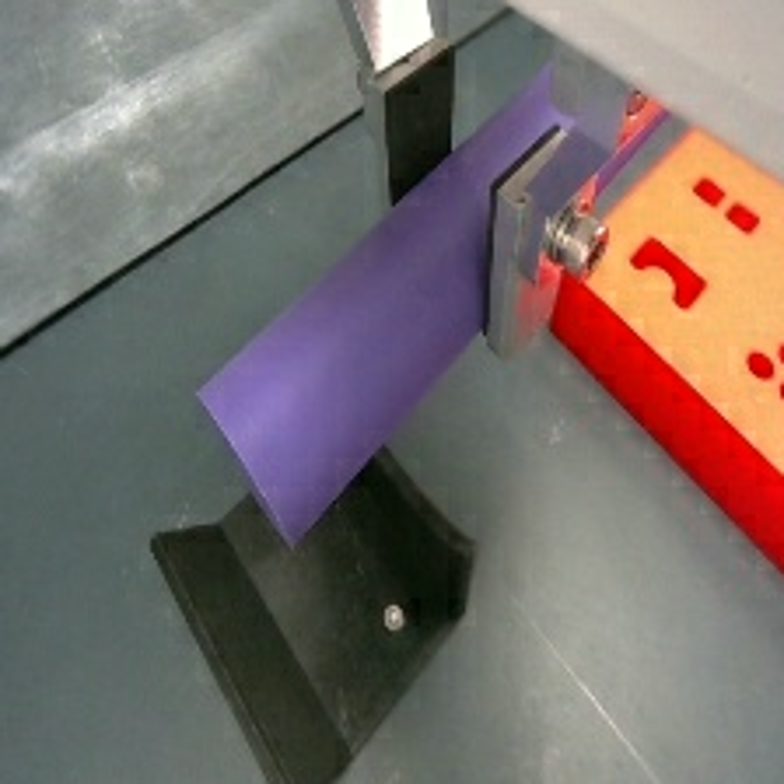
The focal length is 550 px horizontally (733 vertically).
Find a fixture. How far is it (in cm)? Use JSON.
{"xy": [309, 614], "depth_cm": 28.2}
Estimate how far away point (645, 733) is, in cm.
26.8
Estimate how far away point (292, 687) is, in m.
0.258
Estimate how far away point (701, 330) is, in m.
0.311
